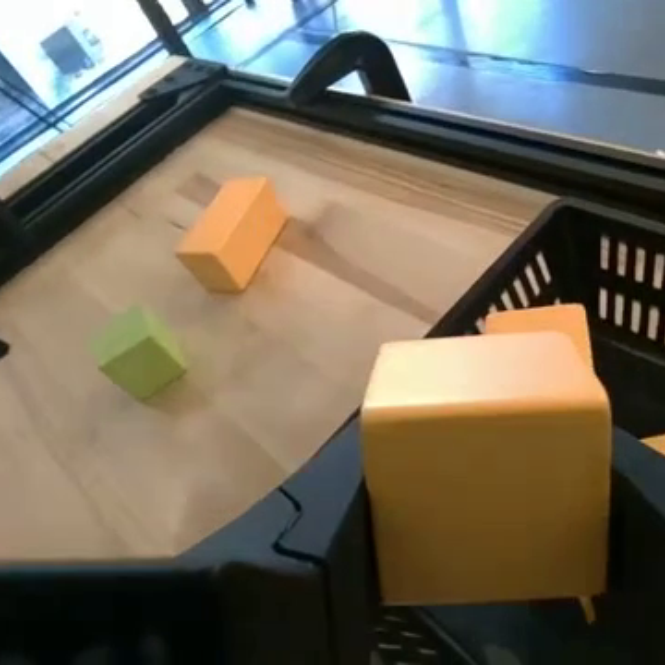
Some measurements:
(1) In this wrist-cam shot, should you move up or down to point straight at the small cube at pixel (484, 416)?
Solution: up
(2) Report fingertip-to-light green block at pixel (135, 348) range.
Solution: around 227 millimetres
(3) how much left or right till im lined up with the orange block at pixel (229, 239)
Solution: left 112 millimetres
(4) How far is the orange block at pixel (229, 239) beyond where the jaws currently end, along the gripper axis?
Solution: around 222 millimetres
